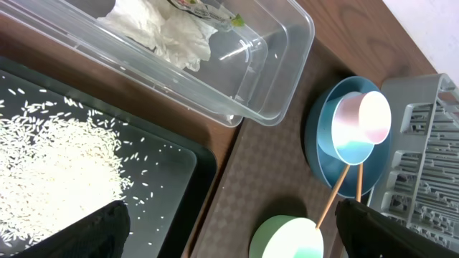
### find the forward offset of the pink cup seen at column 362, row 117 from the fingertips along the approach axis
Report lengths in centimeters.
22.6 centimeters

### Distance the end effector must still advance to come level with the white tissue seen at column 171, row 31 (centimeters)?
19.1 centimeters

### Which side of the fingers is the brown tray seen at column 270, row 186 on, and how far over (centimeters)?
Right by 6.0 centimeters

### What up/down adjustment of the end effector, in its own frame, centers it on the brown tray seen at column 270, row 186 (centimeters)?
Down by 16.5 centimeters

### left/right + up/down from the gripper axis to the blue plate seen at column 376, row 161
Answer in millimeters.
Right by 271 millimeters; down by 171 millimeters

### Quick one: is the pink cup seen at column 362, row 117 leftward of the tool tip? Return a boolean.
False

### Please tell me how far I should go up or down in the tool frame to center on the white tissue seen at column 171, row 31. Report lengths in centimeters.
Up by 5.7 centimeters

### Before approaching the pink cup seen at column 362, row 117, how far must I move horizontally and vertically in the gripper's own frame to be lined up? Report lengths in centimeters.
Right by 18.3 centimeters; down by 5.4 centimeters

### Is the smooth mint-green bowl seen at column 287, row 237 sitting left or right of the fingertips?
Right

